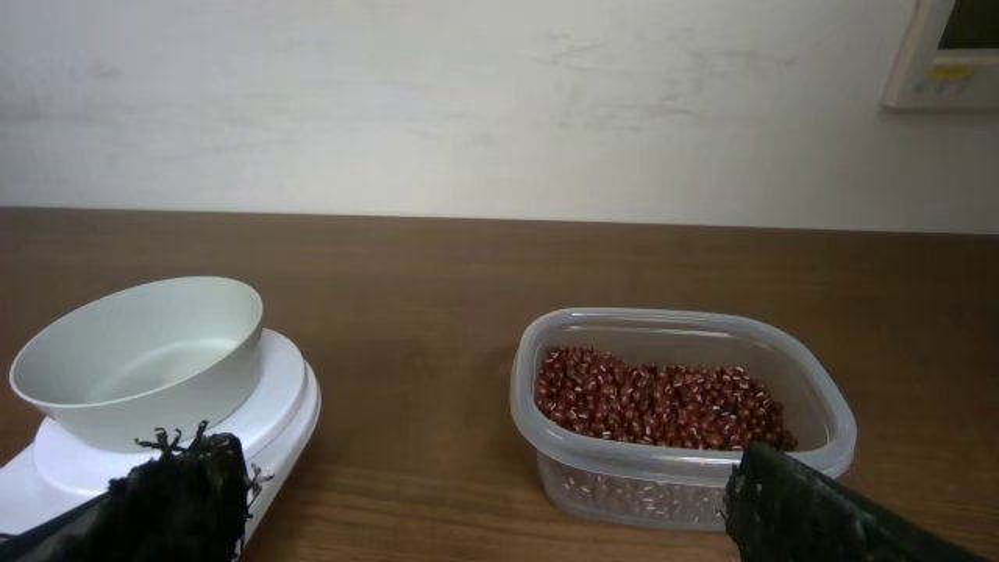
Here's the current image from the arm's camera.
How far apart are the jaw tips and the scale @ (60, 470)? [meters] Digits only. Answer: 0.291
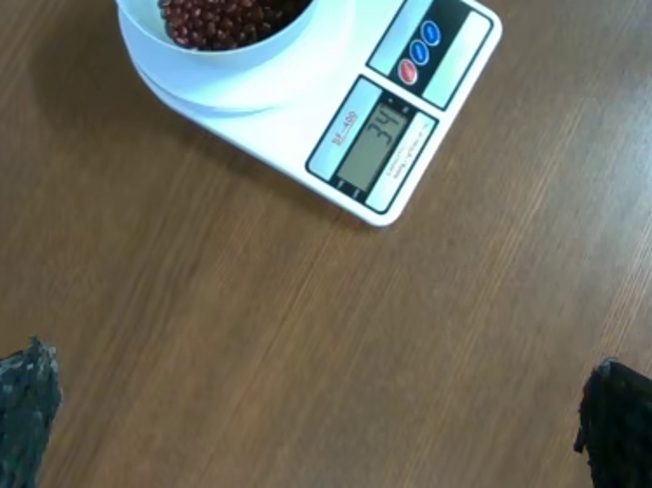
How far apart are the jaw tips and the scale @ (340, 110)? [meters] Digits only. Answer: 0.257
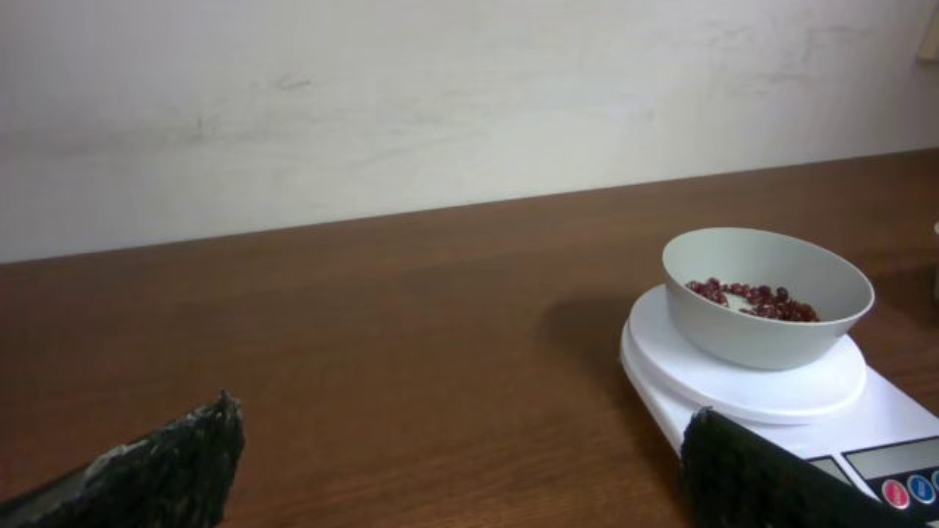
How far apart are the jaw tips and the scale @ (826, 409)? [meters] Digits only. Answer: 0.279
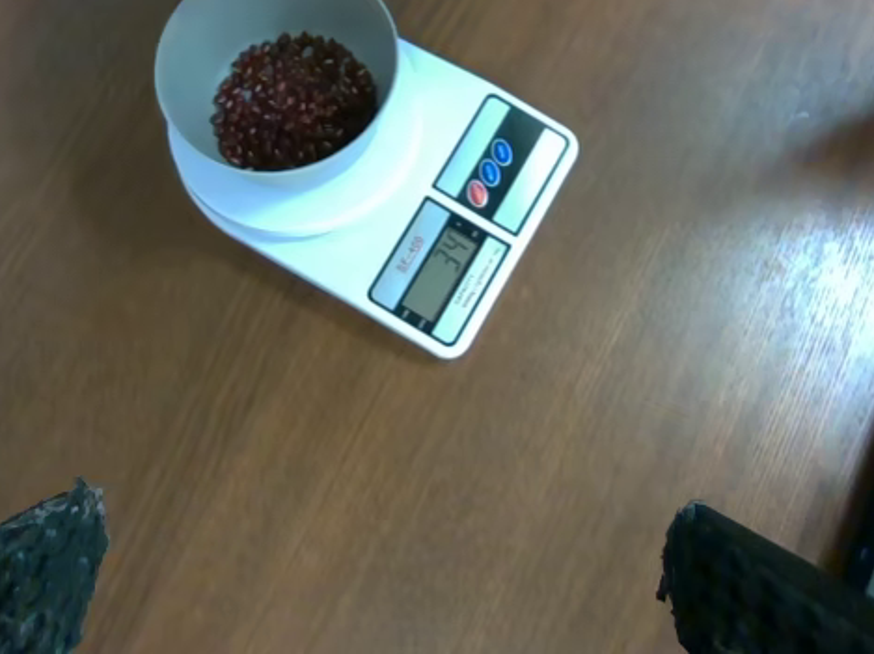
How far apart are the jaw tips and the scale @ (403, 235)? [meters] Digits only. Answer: 0.256
